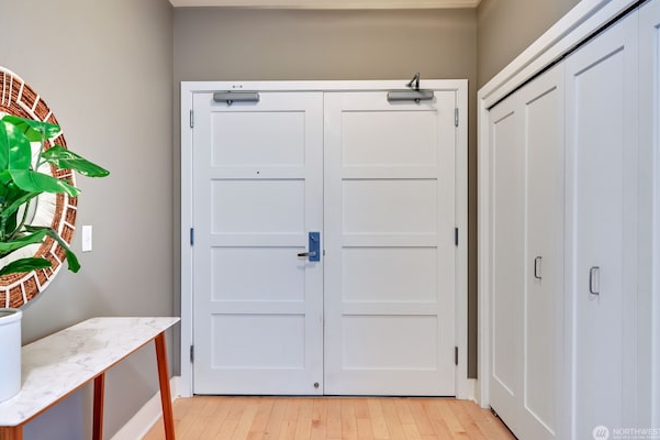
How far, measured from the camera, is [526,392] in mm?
1938

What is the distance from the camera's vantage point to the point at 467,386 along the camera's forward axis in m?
2.50

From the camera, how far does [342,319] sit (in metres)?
2.51

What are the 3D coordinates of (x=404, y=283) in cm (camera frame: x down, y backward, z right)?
(43, -251, 51)

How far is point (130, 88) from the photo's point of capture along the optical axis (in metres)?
1.98

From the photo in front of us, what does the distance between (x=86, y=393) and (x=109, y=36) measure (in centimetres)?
167

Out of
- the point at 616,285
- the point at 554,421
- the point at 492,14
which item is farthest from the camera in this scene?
the point at 492,14

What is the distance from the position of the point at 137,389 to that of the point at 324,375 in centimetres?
114

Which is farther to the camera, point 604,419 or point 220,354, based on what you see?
point 220,354

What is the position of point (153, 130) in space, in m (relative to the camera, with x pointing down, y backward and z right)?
(-0.55, -2.24, -1.09)

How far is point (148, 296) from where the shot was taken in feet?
7.18

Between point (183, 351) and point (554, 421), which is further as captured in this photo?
point (183, 351)

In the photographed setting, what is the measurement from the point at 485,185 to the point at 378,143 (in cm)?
74

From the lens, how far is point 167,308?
2.43 metres

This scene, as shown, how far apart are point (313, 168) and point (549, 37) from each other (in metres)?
1.45

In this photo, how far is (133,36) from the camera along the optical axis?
1999mm

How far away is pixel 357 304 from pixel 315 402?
70 cm

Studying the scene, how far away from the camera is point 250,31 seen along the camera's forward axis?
2.49 metres

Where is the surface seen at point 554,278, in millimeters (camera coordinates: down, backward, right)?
(267, -1690, 1018)

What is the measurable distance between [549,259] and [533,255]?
140 millimetres

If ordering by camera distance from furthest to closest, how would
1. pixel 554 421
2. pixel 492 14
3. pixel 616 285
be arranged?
pixel 492 14, pixel 554 421, pixel 616 285

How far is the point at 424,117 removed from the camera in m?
2.50

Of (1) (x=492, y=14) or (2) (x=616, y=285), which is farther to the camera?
(1) (x=492, y=14)
